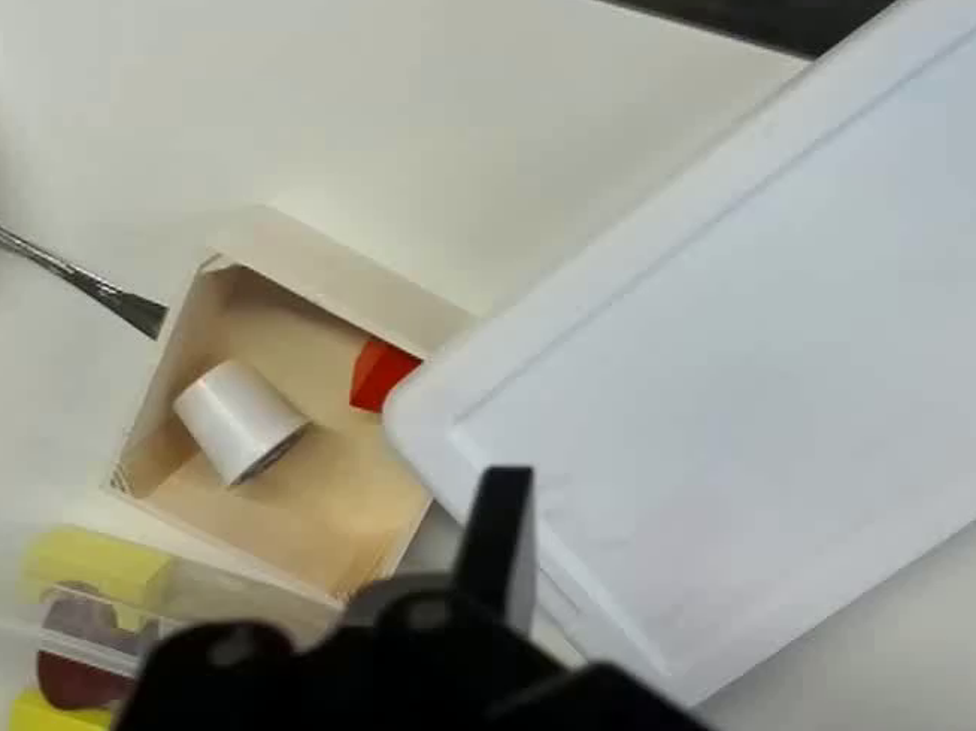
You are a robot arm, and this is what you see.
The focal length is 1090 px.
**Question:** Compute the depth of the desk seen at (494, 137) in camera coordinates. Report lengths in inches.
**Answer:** Estimated at 18.8 in.

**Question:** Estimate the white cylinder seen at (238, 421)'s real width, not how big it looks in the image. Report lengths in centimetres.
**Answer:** I'd estimate 4.0 cm.

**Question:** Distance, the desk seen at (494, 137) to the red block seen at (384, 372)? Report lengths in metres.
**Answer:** Estimated: 0.113 m.

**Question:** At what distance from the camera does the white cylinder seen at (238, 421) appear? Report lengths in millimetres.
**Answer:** Maybe 477 mm.

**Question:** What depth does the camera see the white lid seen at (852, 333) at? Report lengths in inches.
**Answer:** Estimated at 17.6 in.

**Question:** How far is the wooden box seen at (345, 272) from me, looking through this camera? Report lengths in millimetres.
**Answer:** 479 mm or so.

